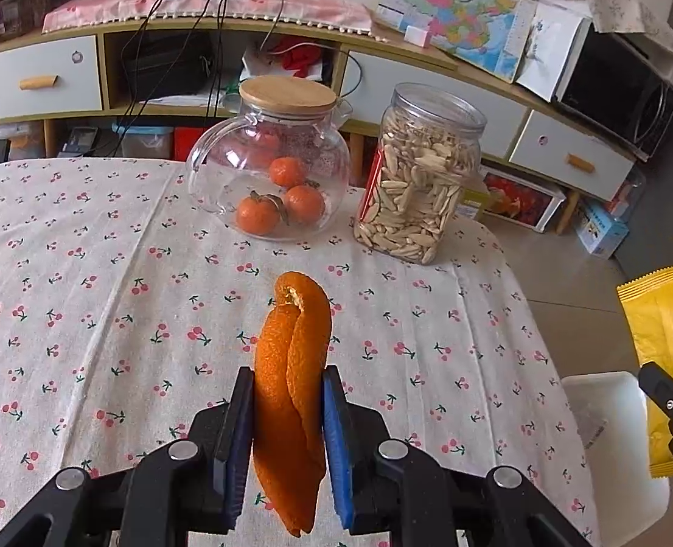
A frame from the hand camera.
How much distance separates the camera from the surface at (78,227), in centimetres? 30 cm
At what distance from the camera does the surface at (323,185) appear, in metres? 0.34 m
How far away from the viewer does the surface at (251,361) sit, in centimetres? 26 cm
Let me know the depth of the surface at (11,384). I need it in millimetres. 184 mm
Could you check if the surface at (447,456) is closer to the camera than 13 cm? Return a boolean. False
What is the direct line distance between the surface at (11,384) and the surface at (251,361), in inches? 7 in
